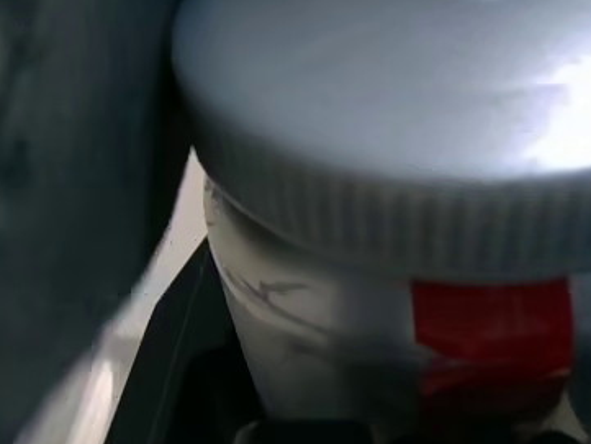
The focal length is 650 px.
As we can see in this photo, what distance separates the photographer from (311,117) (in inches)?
2.25

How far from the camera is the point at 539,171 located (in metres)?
0.051

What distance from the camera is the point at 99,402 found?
207 millimetres

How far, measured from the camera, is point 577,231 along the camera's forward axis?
0.053m

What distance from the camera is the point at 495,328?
0.061 metres

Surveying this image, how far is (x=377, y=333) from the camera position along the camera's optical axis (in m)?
0.065

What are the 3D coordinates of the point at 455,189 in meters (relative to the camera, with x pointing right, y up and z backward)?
(0.013, 0.003, -0.052)

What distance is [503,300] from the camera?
6.0 cm

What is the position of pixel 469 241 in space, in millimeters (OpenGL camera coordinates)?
(15, -2, -55)

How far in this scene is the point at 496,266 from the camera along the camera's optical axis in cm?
5.6

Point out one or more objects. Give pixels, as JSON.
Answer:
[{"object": "cap", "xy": [473, 79]}]
